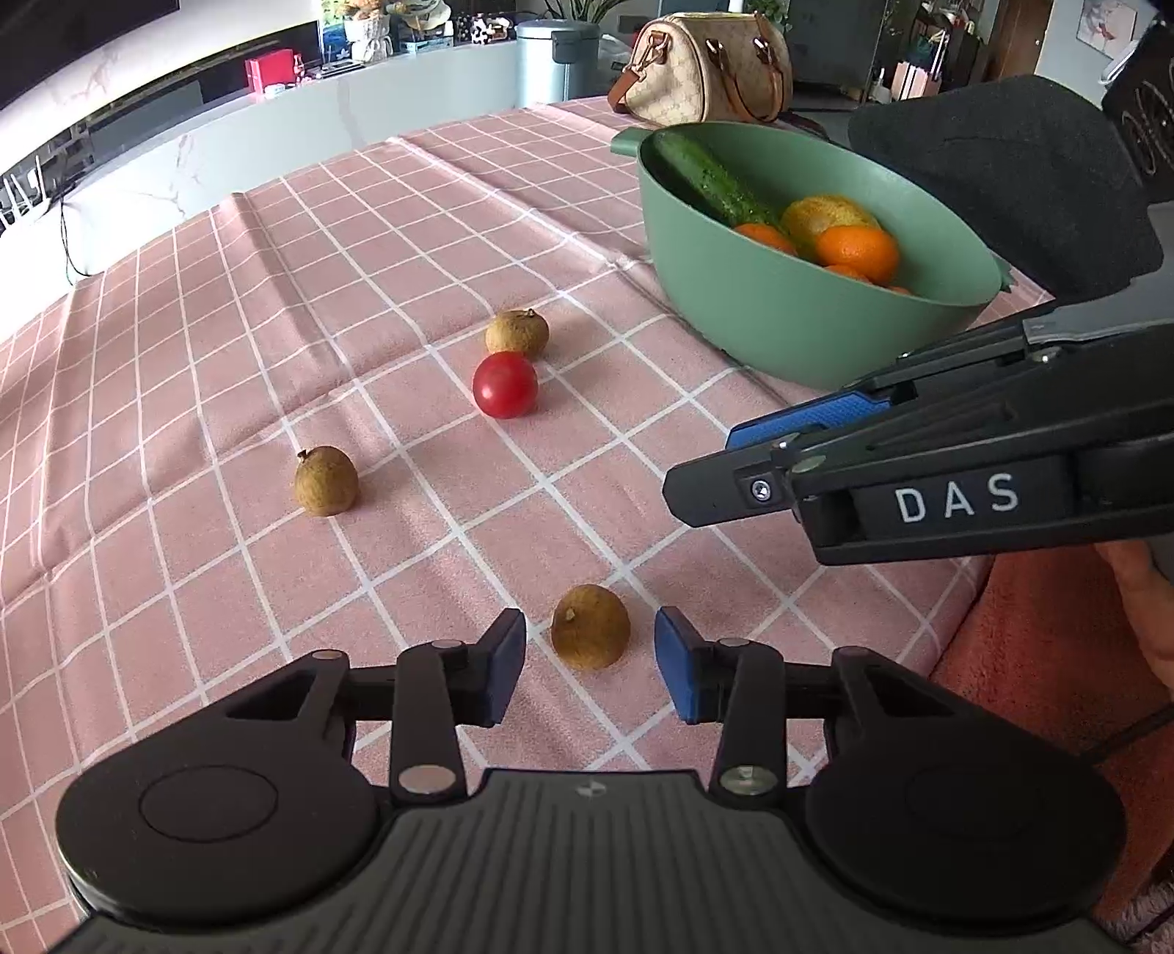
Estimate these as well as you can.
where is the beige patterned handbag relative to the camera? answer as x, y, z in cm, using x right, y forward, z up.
(9.8, 39.3, 39.4)

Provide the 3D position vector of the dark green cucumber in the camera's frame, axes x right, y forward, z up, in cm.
(4.6, 23.0, 16.5)

